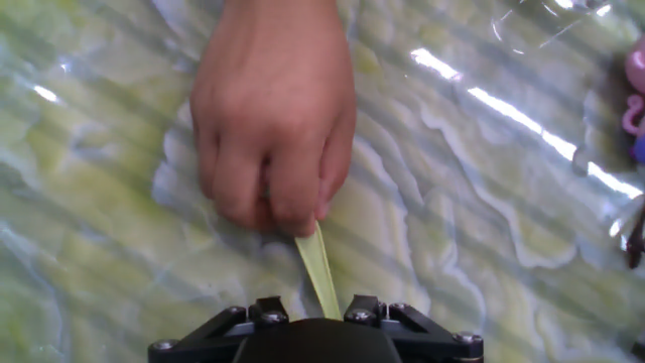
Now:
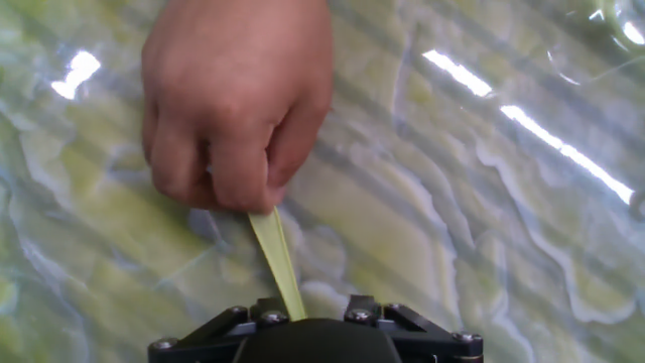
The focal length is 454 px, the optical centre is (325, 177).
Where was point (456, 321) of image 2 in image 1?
[409, 274]
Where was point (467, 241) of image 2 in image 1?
[416, 199]
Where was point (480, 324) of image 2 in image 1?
[431, 275]
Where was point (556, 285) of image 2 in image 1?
[501, 235]
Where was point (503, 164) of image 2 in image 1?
[446, 126]
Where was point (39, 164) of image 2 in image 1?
[6, 146]
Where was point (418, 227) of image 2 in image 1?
[371, 188]
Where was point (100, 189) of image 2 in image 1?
[65, 166]
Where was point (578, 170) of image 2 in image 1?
[517, 128]
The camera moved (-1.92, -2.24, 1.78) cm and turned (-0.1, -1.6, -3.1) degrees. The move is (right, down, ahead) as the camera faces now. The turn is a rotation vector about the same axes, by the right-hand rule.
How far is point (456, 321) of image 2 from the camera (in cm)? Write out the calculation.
Match in image 1: (409, 274)
Lens distortion: small
With the camera's turn undone = (409, 274) rotated by (0.1, 1.6, 3.1) degrees = (417, 278)
Disparity in y = 278 − 321 = -43 px
Pixels from centre = 278 − 177 = 101 px
Depth = (focal length × move down − pixels from centre × move ahead) ÷ disparity = (454 × (-2.24) − 101 × 1.78) ÷ (-43) = (-1016.96 − 179.78) ÷ (-43) = -1196.74 ÷ (-43) = 27.8 cm
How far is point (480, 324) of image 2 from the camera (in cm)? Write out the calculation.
Match in image 1: (431, 275)
Lens distortion: small
With the camera's turn undone = (431, 275) rotated by (0.1, 1.6, 3.1) degrees = (439, 281)
Disparity in y = 281 − 324 = -43 px
Pixels from centre = 281 − 177 = 104 px
Depth = (focal length × move down − pixels from centre × move ahead) ÷ disparity = (454 × (-2.24) − 104 × 1.78) ÷ (-43) = (-1016.96 − 185.12) ÷ (-43) = -1202.08 ÷ (-43) = 28.0 cm
